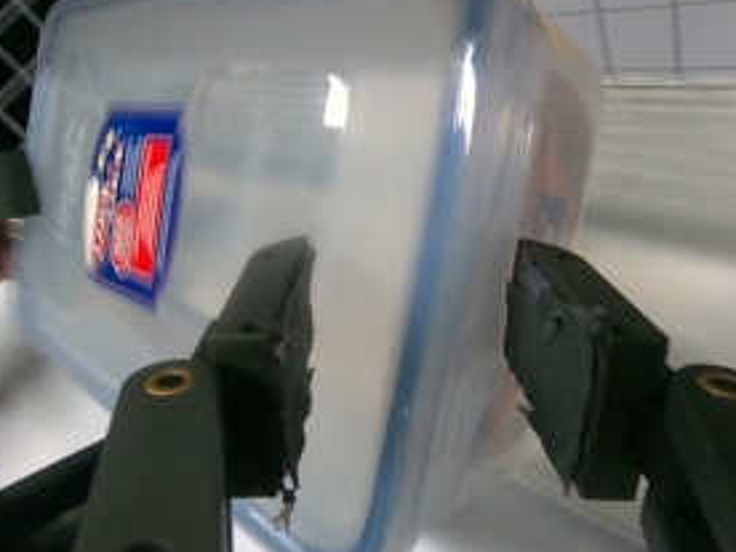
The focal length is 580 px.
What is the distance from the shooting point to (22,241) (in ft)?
0.753

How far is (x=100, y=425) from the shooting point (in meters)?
0.263

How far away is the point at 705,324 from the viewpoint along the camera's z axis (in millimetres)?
158

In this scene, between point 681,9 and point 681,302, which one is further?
point 681,9

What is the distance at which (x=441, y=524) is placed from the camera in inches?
6.72

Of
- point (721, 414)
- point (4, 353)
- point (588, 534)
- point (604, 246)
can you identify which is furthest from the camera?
point (4, 353)

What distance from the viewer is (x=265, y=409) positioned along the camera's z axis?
0.235 ft

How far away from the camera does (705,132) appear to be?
194mm

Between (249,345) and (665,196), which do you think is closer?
(249,345)

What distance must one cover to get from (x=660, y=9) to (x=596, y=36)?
0.026m

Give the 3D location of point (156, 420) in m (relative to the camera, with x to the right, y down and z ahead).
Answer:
(-0.022, 0.015, 0.060)

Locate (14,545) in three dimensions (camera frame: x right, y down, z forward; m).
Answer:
(-0.035, 0.027, 0.058)

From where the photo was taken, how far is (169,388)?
0.220ft

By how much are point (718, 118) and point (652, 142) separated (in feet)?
0.070

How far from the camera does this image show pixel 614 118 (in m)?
0.216

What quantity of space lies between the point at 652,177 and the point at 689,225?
0.95 inches

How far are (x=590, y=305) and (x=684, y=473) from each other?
23 mm
